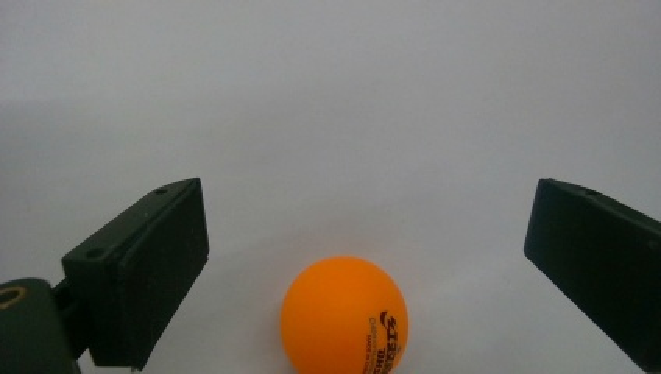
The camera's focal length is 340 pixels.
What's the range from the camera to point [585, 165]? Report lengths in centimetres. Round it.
About 19 cm.
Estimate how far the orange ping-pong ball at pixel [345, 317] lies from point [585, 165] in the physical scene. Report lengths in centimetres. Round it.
Straight line: 17 cm.
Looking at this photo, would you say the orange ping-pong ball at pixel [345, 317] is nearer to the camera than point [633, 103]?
Yes.
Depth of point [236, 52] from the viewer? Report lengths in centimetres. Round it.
19 cm or so.
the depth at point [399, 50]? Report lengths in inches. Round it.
It's 8 in away.
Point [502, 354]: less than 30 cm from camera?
Yes.
